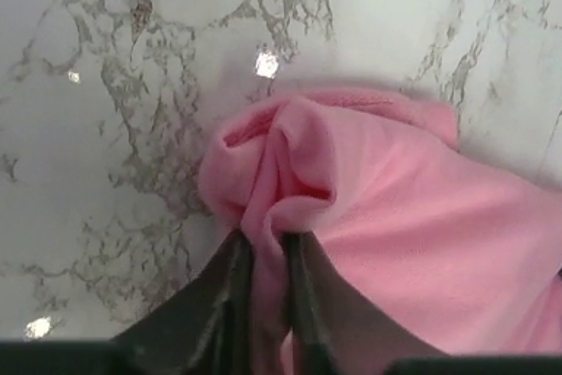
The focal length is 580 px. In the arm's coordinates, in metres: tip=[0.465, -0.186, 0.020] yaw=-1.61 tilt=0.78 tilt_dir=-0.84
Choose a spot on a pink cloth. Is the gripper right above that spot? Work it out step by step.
Pink cloth: pixel (450, 240)
Going straight down, the gripper lands at: (251, 229)
Gap right in the image ≈ 0.064 m
Gap up in the image ≈ -0.016 m
Image right, in the arm's axes = (cos(yaw), sin(yaw)) = (cos(-1.61), sin(-1.61)) = (-0.039, -0.999)
Image up, in the arm's axes = (-sin(yaw), cos(yaw)) = (0.999, -0.039)
Move = gap right * image right + gap up * image up = 0.064 * (-0.039, -0.999) + (-0.016) * (0.999, -0.039) = (-0.018, -0.063) m
New position = tip + move = (0.465, -0.186) + (-0.018, -0.063) = (0.447, -0.249) m
Length of the move = sqrt((-0.018)^2 + (-0.063)^2) = 0.066 m
Lined up (within 0.02 m)? 0.066 >= 0.02, so no
